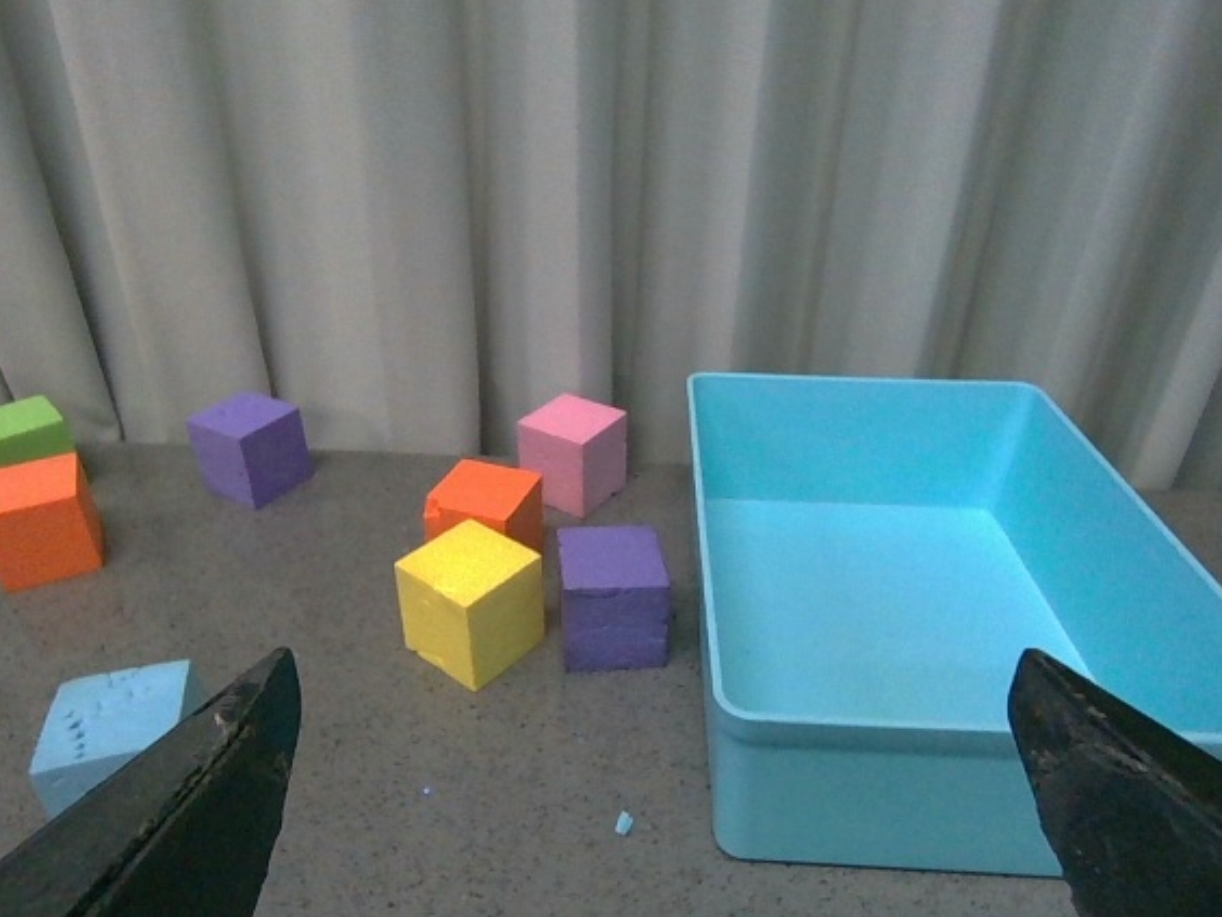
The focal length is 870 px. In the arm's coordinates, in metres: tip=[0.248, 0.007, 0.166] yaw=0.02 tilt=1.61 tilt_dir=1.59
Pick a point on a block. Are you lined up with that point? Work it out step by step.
Block: pixel (471, 599)
Going straight down, the gripper lands: below the picture
Error right in the picture ≈ -0.063 m
Error up in the picture ≈ 0.293 m
Picture right, in the arm's axes = (cos(yaw), sin(yaw)) = (cos(0.02), sin(0.02)) = (1.000, 0.020)
Picture up, in the arm's axes = (-sin(yaw), cos(yaw)) = (-0.020, 1.000)
Move = error right × picture right + error up × picture up = -0.063 × (1.000, 0.020) + 0.293 × (-0.020, 1.000) = (-0.069, 0.292) m
Target = tip + move = (0.248, 0.007) + (-0.069, 0.292) = (0.179, 0.299) m
Distance to move = √((-0.069)² + 0.292²) = 0.300 m
Lined up (within 0.02 m)? 0.300 ≥ 0.02, so no
